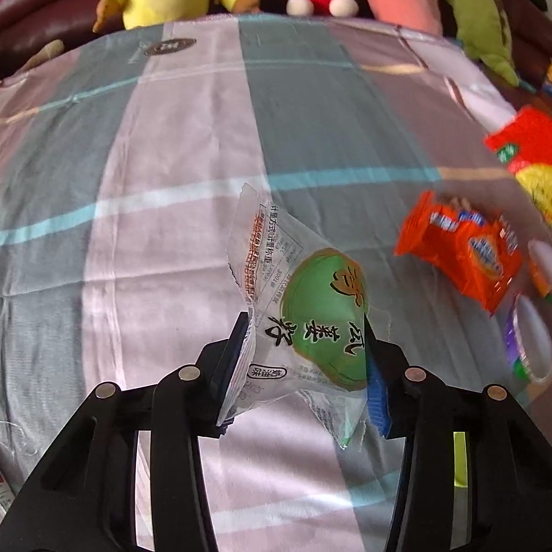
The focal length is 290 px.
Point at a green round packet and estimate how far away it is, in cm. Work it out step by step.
Pixel: (325, 301)
Edge pixels: (283, 319), (364, 319)
Size in the image = 364 − 283 = 81 px
Real size ≈ 2.7 cm
Depth = focal length × real size / size in the image = 290 × 2.7 / 81 = 9.7 cm
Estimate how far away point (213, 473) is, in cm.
10.9
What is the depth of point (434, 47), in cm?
38.9
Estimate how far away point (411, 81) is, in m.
0.33
